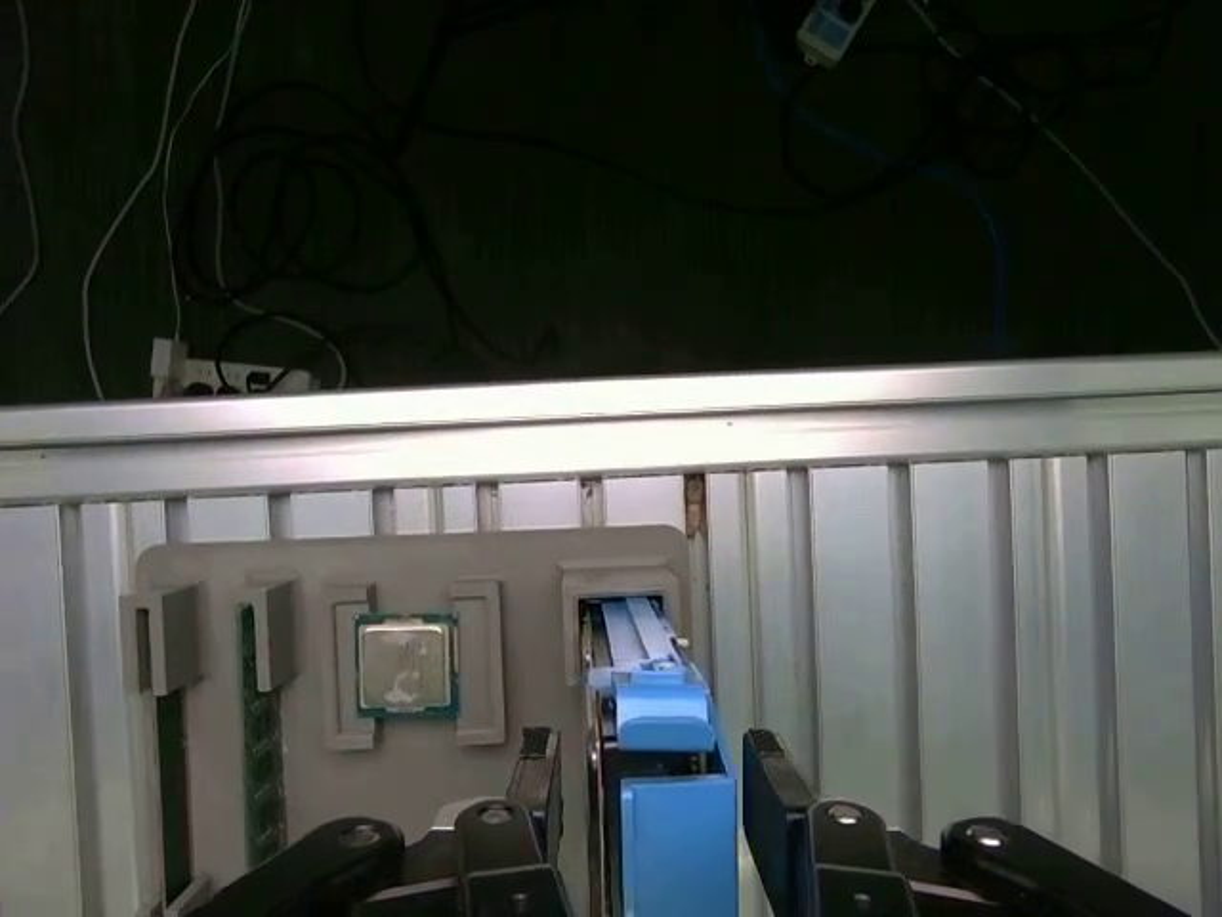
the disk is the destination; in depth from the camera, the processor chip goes closer
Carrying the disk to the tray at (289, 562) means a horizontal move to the left in the frame.
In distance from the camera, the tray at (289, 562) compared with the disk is farther.
